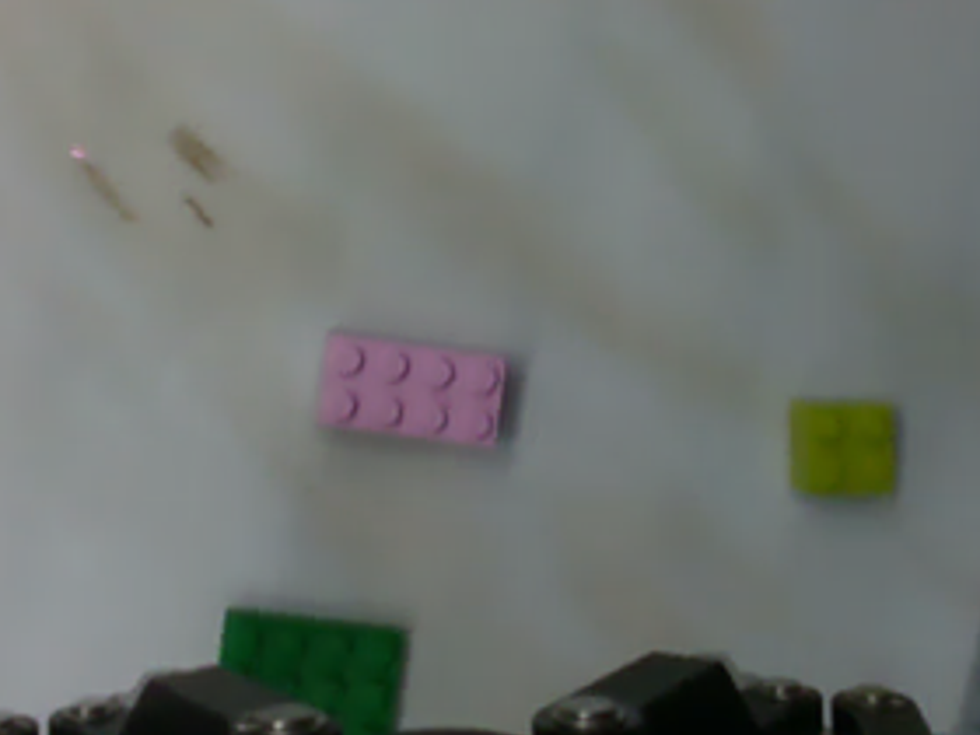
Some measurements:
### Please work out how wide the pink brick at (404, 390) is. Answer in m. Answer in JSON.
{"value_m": 0.016}

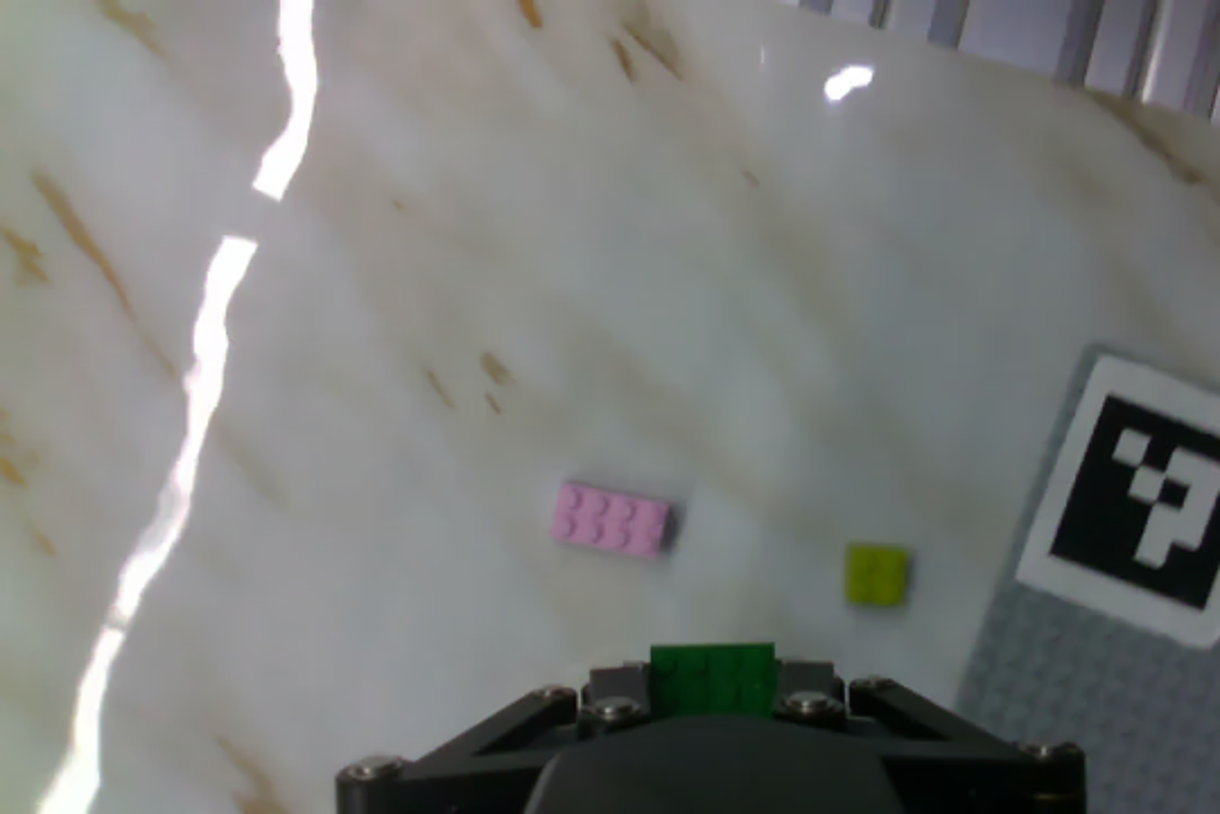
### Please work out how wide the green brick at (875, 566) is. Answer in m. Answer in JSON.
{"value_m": 0.018}

